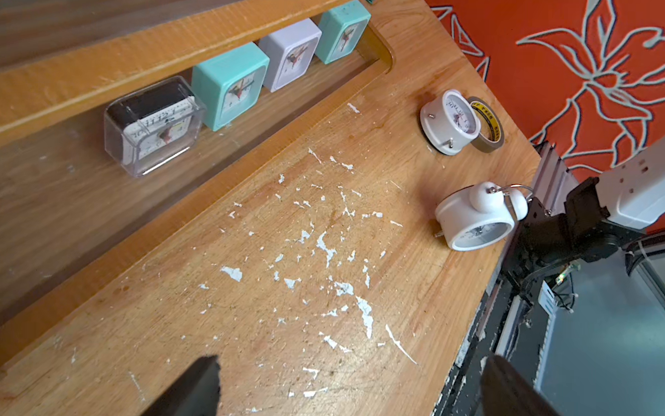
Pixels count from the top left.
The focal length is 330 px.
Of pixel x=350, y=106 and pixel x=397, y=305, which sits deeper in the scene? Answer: pixel x=350, y=106
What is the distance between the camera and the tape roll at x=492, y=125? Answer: 60.1 cm
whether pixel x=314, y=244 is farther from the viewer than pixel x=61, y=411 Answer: yep
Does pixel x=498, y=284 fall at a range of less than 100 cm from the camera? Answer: yep
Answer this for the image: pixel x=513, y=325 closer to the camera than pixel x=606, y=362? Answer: yep
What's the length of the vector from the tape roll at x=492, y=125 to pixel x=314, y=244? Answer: 44.4 cm
